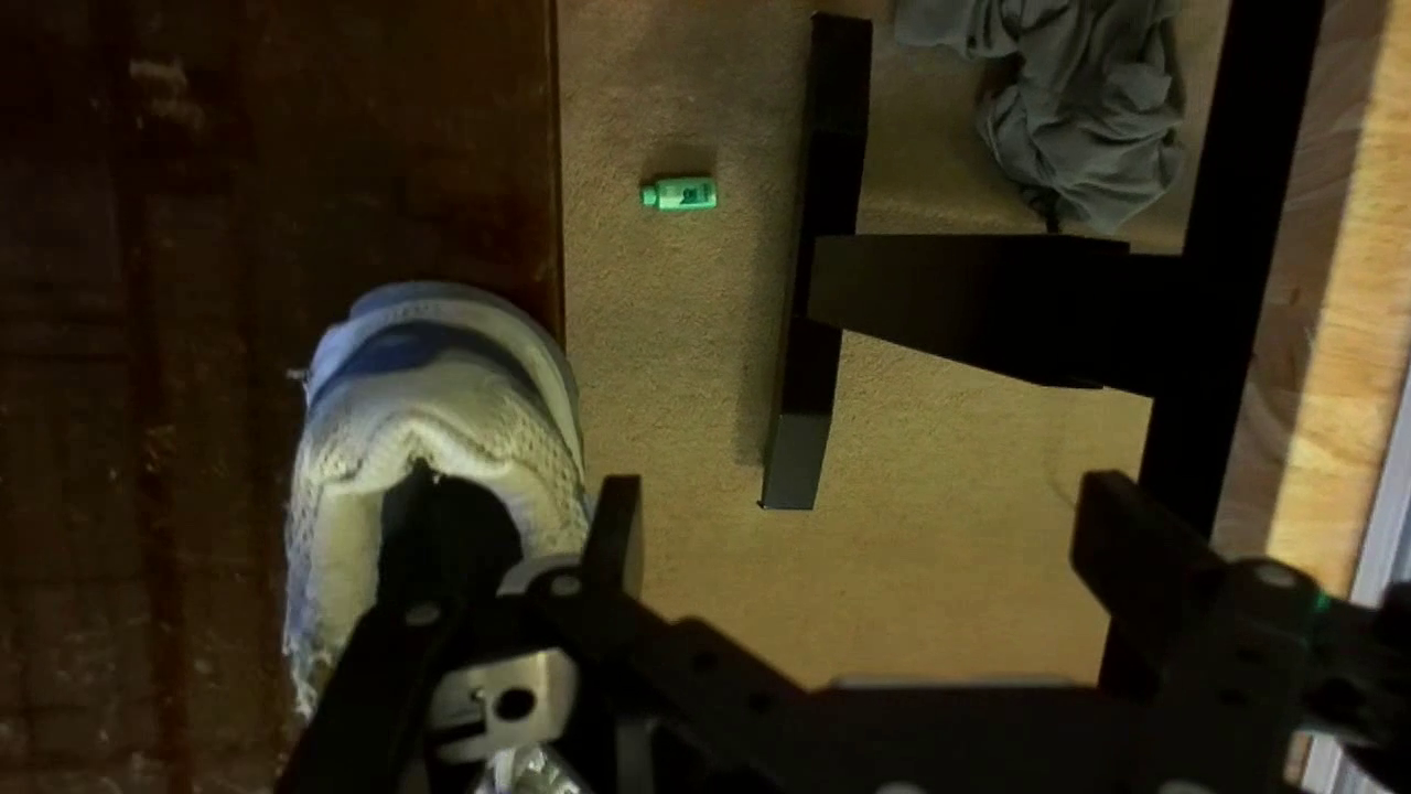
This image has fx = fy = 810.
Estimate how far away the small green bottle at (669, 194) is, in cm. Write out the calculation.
Actual size ≈ 9.8 cm
Edges: (640, 196), (715, 192)
Apparent size = √((715 − 640)² + (196 − 192)²) = 75 px
Distance from the camera = focal length × actual size / apparent size = 810 × 9.8 / 75 = 105.8 cm
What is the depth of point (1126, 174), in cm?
112.5
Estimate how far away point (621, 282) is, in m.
1.077
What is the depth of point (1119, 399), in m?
1.303
